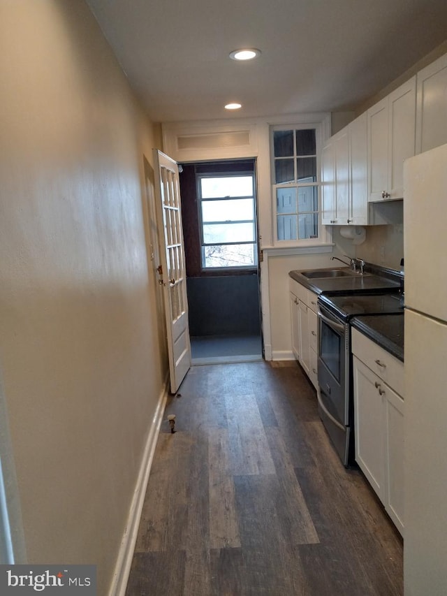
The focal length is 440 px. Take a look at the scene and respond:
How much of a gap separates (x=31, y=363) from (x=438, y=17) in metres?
2.53

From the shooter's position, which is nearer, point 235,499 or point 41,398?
point 41,398

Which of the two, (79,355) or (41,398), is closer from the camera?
(41,398)

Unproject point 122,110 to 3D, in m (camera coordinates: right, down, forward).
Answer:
(-0.61, -1.13, 2.62)

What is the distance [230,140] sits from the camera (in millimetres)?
4273

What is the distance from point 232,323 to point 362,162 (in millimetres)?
3314

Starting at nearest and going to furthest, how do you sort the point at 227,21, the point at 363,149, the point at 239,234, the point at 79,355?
1. the point at 79,355
2. the point at 227,21
3. the point at 363,149
4. the point at 239,234

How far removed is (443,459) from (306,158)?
145 inches

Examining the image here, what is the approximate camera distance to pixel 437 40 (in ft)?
8.23

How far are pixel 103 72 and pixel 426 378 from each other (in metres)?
2.02

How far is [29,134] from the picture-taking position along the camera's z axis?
1.16 metres

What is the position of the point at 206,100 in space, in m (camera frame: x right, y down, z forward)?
(-0.14, -1.57, 3.47)

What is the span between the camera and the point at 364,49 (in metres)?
2.58

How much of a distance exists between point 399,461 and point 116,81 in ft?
8.01

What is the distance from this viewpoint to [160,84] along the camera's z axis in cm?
299

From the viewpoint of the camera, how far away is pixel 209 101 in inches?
138

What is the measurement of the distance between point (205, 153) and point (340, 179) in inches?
54.2

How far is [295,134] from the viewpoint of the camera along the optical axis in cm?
433

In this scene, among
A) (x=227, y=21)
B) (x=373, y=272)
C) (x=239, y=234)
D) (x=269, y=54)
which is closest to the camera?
(x=227, y=21)

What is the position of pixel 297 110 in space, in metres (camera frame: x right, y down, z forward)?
(0.69, -1.74, 4.05)

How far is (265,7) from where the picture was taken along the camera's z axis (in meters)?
2.03

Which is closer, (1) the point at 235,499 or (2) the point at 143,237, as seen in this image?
(1) the point at 235,499

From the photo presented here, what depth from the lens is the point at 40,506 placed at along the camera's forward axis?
1.06m
